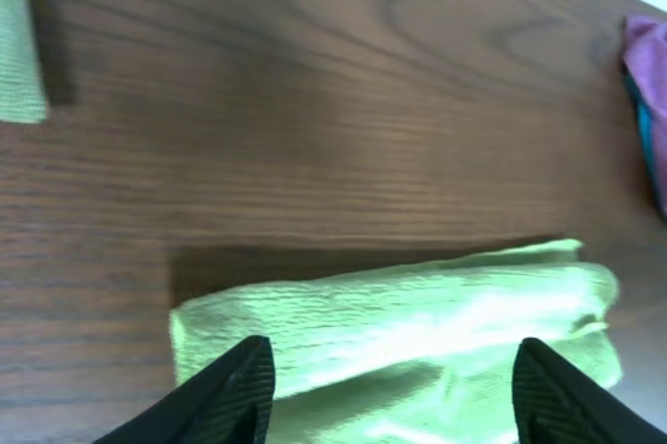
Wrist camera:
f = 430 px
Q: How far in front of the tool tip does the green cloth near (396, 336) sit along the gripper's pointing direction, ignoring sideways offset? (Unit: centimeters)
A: 9.2
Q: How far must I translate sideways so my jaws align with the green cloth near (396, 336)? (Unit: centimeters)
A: right by 0.4
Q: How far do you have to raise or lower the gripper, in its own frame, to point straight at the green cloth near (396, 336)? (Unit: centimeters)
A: down by 8.0
